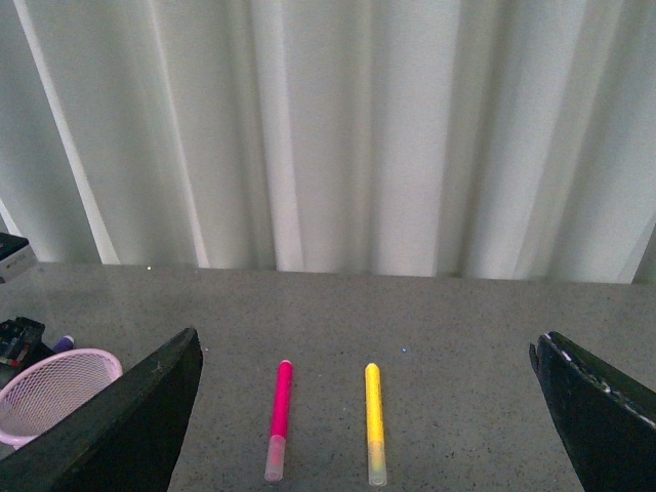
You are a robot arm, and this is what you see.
**Right or left: which way to slide the gripper toward the pink pen at 285,369?**
left

**How far does the camera sit from the pink pen at 285,369 in inches? A rough figure will do. Say it as you would aloud.**
eighteen inches

**For the tool to point directly at the pink pen at 285,369, does it move up or down in the camera picture?**
down

